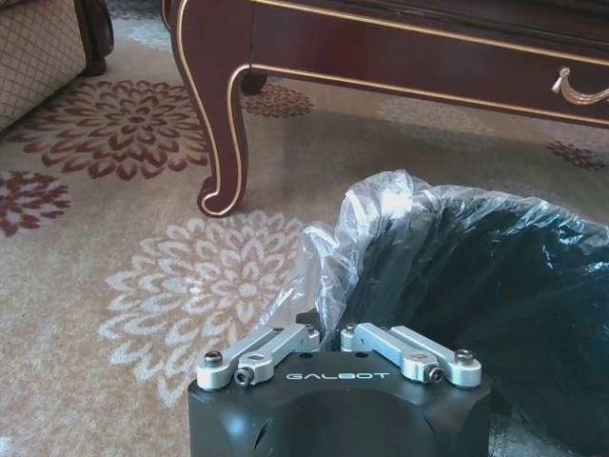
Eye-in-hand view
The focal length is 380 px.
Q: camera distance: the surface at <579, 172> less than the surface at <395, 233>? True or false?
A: False
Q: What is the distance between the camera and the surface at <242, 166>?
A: 0.722 m
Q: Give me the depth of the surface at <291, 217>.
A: 0.828 m
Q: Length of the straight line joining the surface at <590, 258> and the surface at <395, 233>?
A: 0.129 m
